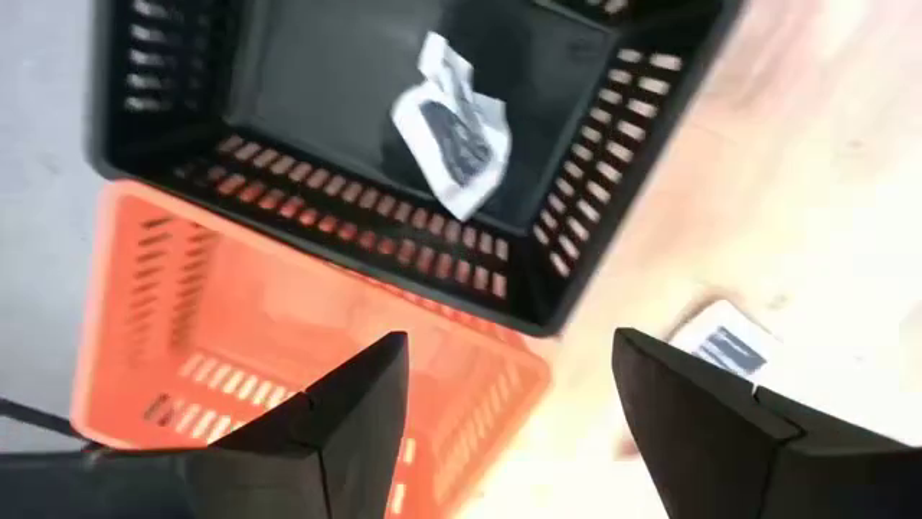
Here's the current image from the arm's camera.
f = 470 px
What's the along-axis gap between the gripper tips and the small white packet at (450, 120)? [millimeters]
Roughly 80 mm.

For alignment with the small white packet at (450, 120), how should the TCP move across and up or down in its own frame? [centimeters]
1.6 cm to the left, 4.7 cm up.

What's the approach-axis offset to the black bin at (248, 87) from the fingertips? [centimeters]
Roughly 9.1 cm.

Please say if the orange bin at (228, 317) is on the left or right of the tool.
Left.

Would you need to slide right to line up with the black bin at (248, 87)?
No.

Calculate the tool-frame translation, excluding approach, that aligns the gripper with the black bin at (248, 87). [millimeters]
92 mm to the left, 58 mm up.

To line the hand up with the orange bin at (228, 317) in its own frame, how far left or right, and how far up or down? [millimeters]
122 mm to the left, 43 mm down.

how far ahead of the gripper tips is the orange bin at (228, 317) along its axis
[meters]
Roughly 0.100 m.

